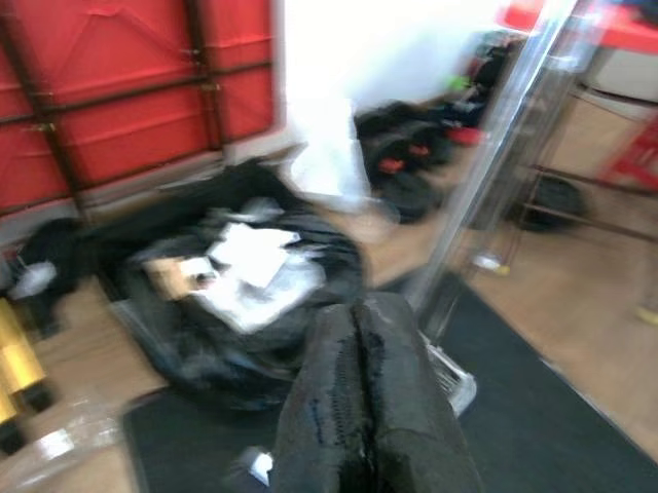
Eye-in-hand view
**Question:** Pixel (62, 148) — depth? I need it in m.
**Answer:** It's about 0.901 m away.

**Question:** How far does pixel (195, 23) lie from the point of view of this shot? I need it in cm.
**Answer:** Depth: 91.9 cm.

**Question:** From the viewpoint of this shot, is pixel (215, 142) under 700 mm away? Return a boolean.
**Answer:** false

